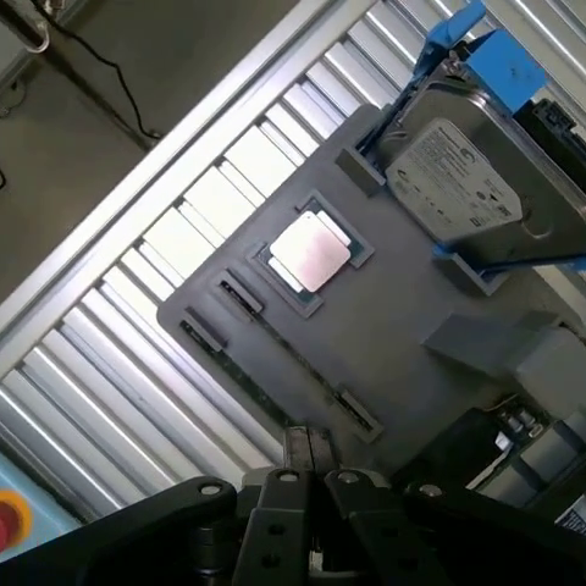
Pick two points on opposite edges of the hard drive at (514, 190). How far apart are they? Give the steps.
Real size ≈ 10.1 cm
Opposite edges: (414, 87), (577, 255)
Size in pixels = √((577 - 414)² + (255 - 87)²) = 234 px
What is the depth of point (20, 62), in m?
1.035
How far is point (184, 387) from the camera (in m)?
0.336
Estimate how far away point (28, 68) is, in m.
1.132
